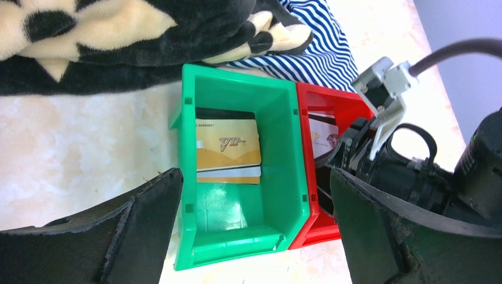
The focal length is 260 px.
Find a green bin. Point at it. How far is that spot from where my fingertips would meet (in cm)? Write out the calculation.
Where the fingertips would meet: at (255, 175), depth ≈ 14.9 cm
Green bin: at (243, 220), depth ≈ 29.7 cm
Ahead = object depth - fingertip depth = 29.7 - 14.9 = 14.8 cm
Right of the fingertips ≈ -1.4 cm
Down from the fingertips ≈ 7.2 cm
Total distance = sqrt(ahead^2 + right^2 + down^2) = sqrt(14.8^2 + (-1.4)^2 + 7.2^2) = 16.5 cm
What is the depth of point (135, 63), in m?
0.232
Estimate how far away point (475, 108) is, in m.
0.596
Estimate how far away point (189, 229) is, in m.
0.196
